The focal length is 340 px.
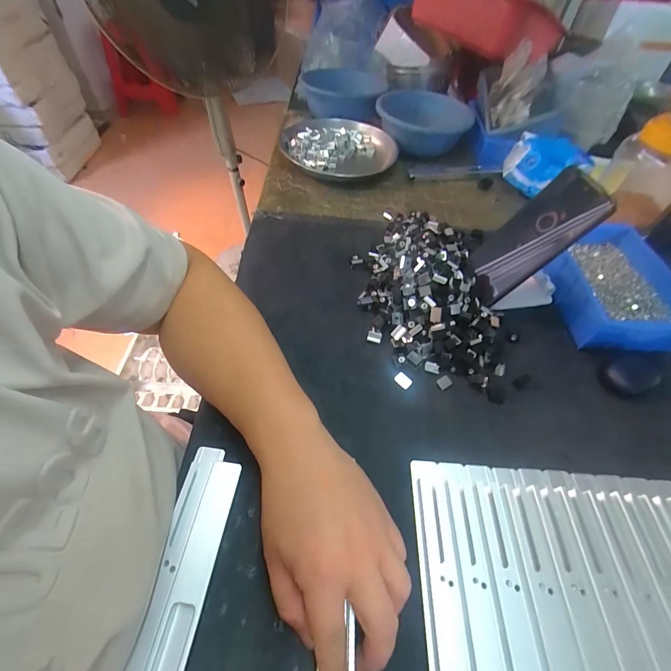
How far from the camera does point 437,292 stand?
0.414 meters

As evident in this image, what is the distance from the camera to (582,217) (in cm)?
35.4

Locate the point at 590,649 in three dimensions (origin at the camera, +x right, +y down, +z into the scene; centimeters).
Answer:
(18.2, 22.4, 24.0)

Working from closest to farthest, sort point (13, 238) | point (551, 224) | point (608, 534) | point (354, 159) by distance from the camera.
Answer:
point (13, 238) < point (608, 534) < point (551, 224) < point (354, 159)

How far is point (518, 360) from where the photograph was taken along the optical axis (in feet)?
1.340

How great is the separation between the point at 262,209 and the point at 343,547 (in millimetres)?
497

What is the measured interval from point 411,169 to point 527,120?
23.5 cm

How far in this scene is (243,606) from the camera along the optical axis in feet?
0.831

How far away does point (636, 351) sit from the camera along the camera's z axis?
0.425m

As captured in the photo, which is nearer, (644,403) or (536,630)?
(536,630)

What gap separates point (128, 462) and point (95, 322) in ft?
0.398

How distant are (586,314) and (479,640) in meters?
0.369

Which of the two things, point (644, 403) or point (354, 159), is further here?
point (354, 159)

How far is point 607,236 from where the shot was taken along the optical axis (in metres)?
0.507

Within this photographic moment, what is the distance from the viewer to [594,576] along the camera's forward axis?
0.269 m

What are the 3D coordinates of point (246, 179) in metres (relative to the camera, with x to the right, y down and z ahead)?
(-0.348, -0.609, 1.316)

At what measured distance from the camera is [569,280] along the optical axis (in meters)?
0.449

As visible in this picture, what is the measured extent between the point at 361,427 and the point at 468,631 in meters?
0.176

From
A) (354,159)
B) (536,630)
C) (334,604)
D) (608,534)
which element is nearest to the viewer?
(334,604)

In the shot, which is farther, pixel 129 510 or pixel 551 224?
pixel 551 224

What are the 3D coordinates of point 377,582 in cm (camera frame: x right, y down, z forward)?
(2.8, 16.3, 22.2)

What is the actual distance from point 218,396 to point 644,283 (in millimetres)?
568

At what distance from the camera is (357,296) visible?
44.4 centimetres
